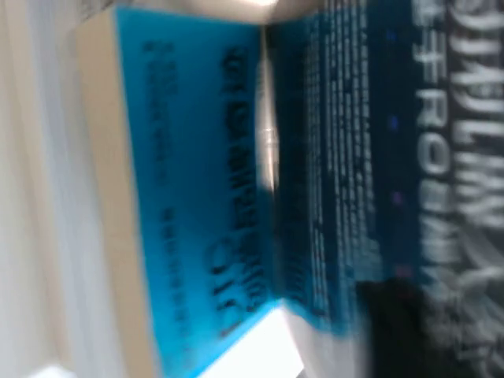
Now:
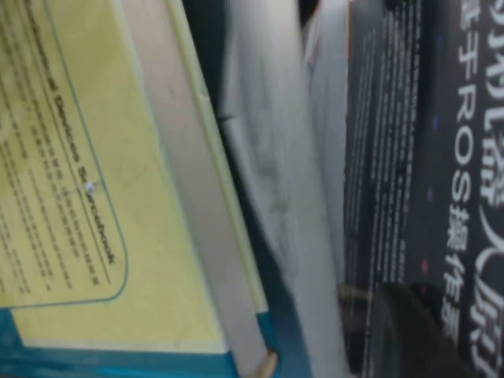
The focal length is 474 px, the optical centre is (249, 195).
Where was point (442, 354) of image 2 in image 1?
on the gripper
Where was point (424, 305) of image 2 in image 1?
on the gripper
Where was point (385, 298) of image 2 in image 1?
on the gripper
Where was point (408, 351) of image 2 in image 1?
on the gripper
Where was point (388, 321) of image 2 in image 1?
on the gripper
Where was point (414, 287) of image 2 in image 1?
on the gripper
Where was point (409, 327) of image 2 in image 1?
on the gripper
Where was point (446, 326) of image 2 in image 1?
on the gripper
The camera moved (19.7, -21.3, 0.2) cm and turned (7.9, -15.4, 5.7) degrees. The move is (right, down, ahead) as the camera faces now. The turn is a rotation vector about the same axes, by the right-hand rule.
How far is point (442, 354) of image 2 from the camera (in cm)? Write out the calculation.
Match in image 1: it moves with the camera, so can't triangulate
Depth ≈ 7.7 cm
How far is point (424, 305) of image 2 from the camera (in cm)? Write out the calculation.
Match in image 1: it moves with the camera, so can't triangulate
Depth ≈ 9.8 cm
